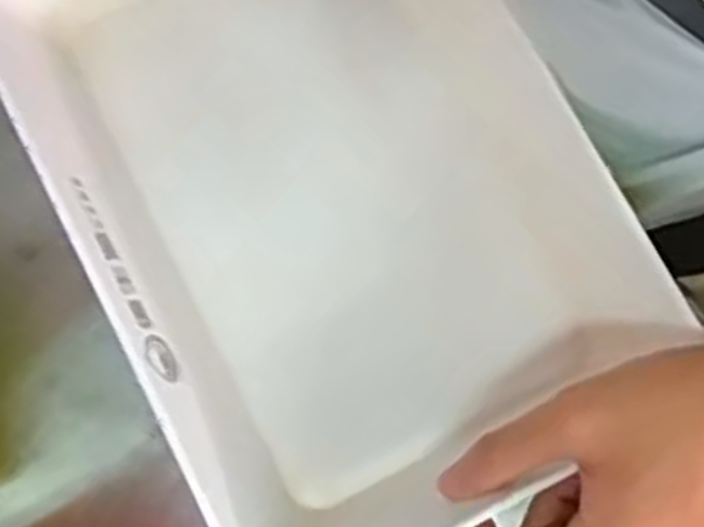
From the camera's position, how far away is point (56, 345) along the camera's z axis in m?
0.555

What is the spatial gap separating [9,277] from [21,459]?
93mm

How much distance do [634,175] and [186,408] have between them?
200 millimetres

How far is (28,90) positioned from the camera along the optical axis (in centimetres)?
42.8

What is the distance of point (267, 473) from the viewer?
0.429 meters

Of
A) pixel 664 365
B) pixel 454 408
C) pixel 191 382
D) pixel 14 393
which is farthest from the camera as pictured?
pixel 14 393

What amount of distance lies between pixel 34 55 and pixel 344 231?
15.1 cm

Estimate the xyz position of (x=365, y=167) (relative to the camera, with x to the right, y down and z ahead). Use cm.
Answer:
(0.6, -4.3, 48.1)

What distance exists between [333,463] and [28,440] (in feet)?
0.575

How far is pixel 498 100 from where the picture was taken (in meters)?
0.474

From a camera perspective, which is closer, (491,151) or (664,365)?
(664,365)

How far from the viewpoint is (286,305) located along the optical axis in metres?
0.476

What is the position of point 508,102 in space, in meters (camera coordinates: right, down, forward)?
(0.069, -0.071, 0.473)

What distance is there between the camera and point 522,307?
0.469 m

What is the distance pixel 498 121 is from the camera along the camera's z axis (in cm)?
47.4

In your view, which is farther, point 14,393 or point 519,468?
point 14,393

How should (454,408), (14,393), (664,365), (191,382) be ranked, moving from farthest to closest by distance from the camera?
(14,393) → (454,408) → (191,382) → (664,365)

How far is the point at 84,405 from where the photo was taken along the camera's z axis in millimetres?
551

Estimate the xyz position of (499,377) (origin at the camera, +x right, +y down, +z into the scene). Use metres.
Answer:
(0.064, 0.049, 0.468)

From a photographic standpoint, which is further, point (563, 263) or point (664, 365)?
point (563, 263)

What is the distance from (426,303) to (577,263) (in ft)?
0.221

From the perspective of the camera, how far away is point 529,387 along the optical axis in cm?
46.8
